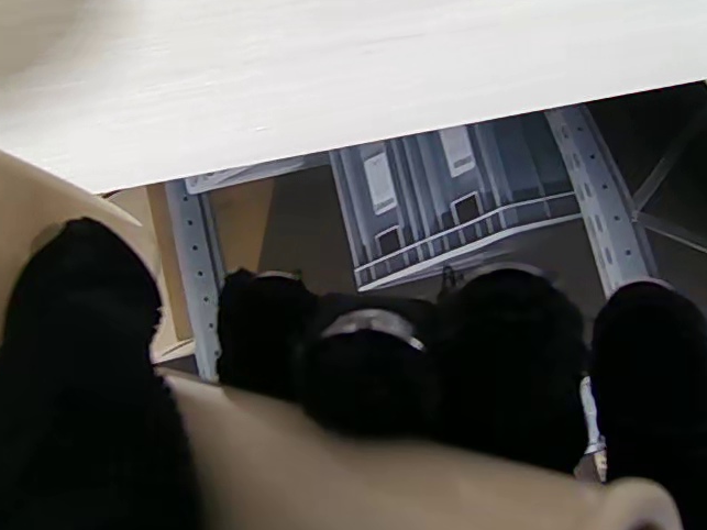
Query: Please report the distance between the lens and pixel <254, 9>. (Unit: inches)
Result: 9.7 inches
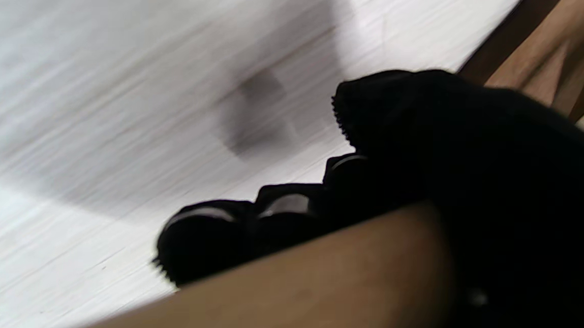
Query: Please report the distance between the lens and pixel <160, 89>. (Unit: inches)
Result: 3.4 inches
